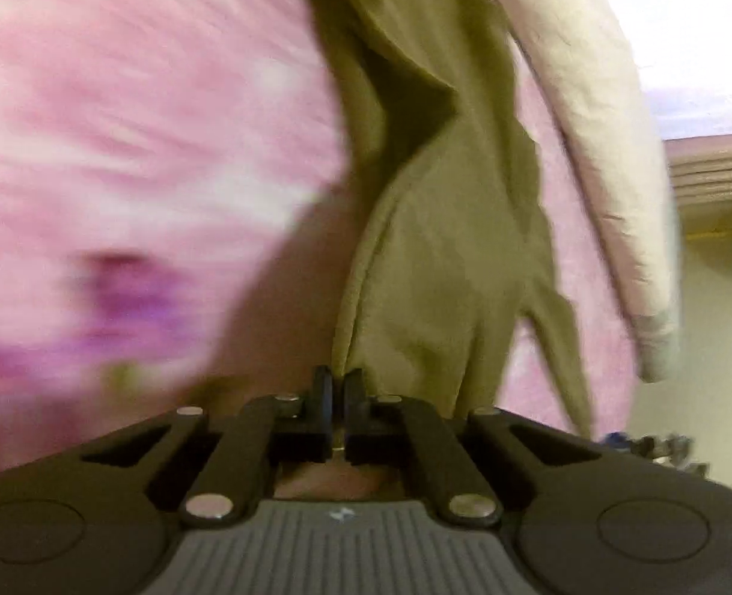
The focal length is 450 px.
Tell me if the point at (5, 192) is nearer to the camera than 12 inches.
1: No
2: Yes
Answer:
2
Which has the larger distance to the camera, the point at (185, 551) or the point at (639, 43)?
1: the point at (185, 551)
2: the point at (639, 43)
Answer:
2
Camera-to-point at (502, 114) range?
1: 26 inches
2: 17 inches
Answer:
2
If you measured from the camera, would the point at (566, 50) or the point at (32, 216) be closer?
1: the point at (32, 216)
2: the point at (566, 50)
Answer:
1
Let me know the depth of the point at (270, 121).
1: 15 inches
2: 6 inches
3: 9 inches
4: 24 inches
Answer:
3
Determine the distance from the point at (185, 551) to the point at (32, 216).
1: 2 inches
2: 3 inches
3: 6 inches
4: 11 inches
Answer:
3
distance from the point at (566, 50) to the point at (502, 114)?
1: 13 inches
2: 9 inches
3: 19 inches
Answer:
2
